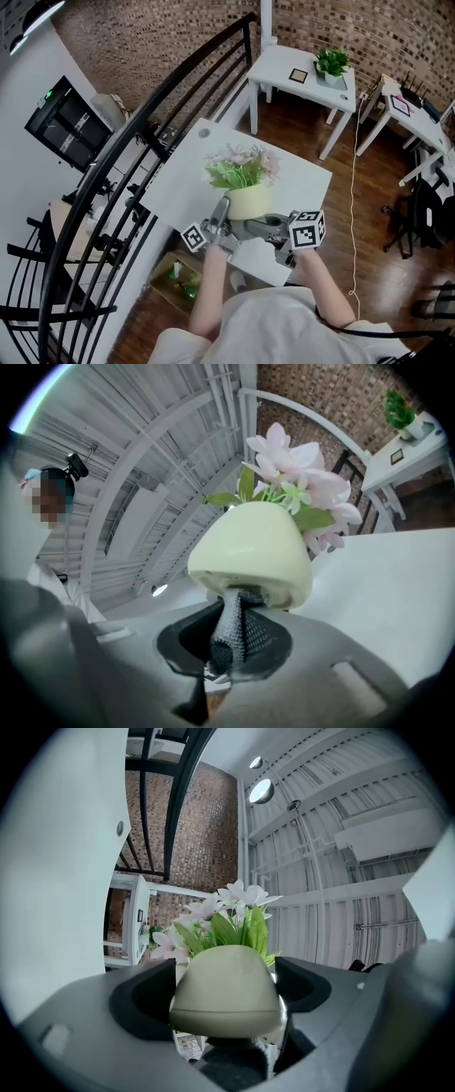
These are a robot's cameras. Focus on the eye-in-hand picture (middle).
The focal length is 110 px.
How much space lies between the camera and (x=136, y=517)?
4.417ft

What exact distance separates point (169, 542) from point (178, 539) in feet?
2.901

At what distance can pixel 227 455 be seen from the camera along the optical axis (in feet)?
7.308

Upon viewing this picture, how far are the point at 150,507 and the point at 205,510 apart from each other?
217.1 centimetres

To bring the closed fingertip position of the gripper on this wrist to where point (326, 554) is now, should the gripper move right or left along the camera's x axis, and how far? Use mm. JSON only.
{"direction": "right", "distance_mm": 544}

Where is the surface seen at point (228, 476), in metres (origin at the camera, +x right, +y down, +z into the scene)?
(0.003, -1.848, 2.541)

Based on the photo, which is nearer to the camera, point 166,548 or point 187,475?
point 187,475

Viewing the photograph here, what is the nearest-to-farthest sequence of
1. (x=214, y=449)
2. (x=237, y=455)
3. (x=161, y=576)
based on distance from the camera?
(x=214, y=449) → (x=237, y=455) → (x=161, y=576)

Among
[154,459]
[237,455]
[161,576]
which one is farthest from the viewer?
[161,576]

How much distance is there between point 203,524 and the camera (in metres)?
4.257

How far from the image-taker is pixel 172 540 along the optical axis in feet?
8.967

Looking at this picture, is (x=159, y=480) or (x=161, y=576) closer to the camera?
(x=159, y=480)

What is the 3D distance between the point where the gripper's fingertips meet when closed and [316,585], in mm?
516

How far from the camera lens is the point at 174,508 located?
92.24 inches

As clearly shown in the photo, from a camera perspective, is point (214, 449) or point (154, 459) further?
point (214, 449)

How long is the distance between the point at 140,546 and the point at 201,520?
230.7cm

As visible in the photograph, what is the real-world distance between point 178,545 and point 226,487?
2.738 meters

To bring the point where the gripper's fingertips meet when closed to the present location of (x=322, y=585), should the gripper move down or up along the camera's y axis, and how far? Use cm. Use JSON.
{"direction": "down", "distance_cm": 11.2}

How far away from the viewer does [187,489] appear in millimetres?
2241

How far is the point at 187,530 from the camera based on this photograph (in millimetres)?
3611

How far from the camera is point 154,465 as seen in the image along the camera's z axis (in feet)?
4.102

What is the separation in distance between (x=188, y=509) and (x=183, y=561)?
9.252 feet

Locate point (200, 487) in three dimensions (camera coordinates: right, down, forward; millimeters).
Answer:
(-730, -1509, 2518)

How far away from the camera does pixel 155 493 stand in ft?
4.444

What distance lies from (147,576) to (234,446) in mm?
4463

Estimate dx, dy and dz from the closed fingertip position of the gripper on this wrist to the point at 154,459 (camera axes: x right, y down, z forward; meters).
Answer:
(-1.119, -1.392, 1.061)

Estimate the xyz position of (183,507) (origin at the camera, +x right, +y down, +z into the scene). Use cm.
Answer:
(-116.3, -102.4, 258.3)
